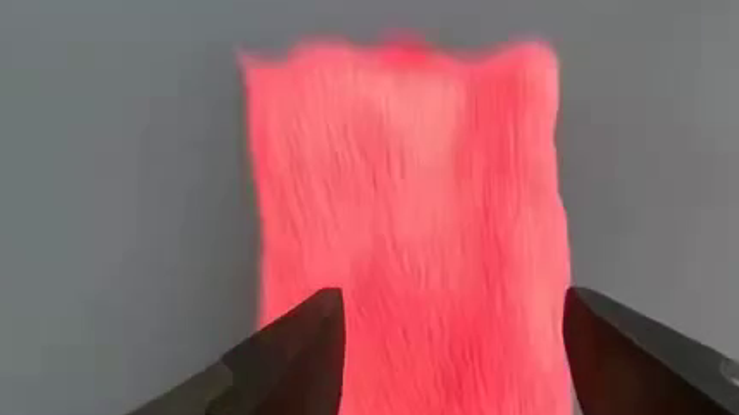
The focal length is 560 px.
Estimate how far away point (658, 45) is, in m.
0.261
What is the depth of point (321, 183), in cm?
15.9
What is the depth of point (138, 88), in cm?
15.2
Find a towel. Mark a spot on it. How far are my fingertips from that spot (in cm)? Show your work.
Where the fingertips would meet: pixel (454, 317), depth ≈ 11.0 cm
Towel: pixel (407, 248), depth ≈ 16.0 cm
Forward = object depth − fingertip depth = 16.0 − 11.0 = 5.0 cm
Right of the fingertips ≈ -0.9 cm
Down from the fingertips ≈ -1.1 cm
Distance = √(forward² + right² + down²) = √(5.0² + (-0.9)² + (-1.1)²) = 5.2 cm
